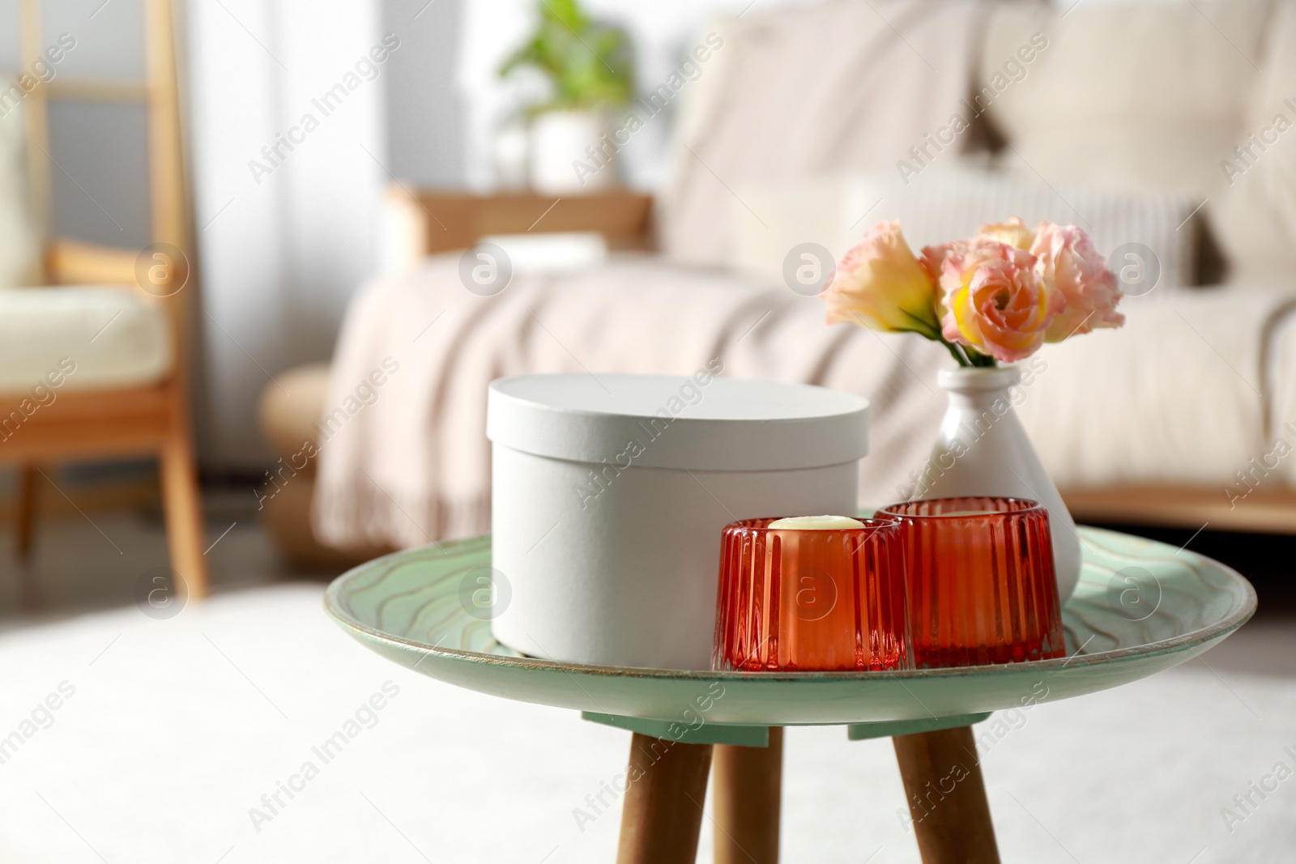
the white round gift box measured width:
19.0 cm
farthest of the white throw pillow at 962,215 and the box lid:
the white throw pillow
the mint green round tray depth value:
95.7 cm
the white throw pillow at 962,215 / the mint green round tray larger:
the white throw pillow
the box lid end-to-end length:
18.1 cm
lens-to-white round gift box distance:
92.8 cm
